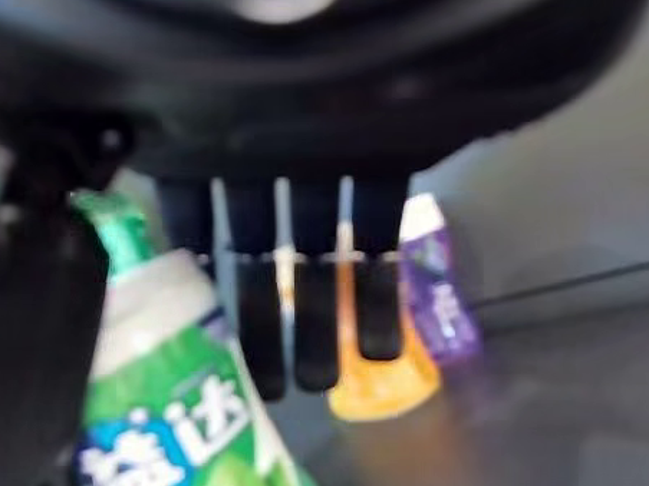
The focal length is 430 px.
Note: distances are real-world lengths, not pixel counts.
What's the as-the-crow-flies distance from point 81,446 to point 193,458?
2.7 cm.
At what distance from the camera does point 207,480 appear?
10.6 cm.
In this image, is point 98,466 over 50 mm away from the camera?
Yes.
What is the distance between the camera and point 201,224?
12.0 cm.
